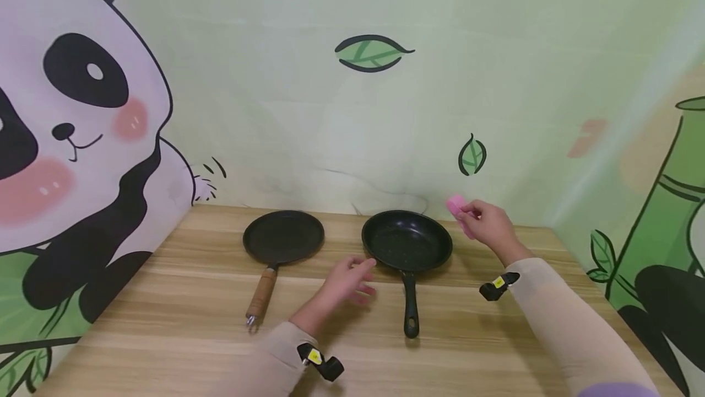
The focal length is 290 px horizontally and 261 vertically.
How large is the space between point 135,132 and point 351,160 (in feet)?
1.417

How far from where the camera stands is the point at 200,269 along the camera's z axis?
1.978 ft

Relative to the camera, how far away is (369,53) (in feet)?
1.695

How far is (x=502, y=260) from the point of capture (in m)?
0.503

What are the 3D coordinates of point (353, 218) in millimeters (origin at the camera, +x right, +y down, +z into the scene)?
(-10, 60, 789)

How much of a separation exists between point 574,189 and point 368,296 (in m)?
0.581

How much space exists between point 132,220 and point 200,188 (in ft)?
0.732

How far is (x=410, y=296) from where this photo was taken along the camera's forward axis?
52.6 centimetres

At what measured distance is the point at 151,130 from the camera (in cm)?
58.3

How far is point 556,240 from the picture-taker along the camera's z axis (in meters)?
0.756

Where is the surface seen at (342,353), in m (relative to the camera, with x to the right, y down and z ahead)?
(-0.025, 0.295, 0.489)

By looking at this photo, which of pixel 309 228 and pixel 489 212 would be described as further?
pixel 309 228

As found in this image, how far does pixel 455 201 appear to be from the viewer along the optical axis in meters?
0.621

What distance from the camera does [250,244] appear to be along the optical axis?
666mm

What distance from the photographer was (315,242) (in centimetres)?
68.7

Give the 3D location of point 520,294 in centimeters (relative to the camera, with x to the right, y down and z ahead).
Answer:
(25.4, 16.5, 44.4)

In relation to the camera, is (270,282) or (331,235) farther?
(331,235)

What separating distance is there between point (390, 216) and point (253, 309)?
1.285ft

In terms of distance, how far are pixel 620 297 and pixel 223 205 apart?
0.949 metres

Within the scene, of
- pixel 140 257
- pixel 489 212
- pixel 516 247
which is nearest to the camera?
pixel 516 247

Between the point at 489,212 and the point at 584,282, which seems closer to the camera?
the point at 489,212

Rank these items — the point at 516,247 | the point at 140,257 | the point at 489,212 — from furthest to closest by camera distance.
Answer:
1. the point at 140,257
2. the point at 489,212
3. the point at 516,247

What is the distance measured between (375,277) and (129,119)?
22.74 inches
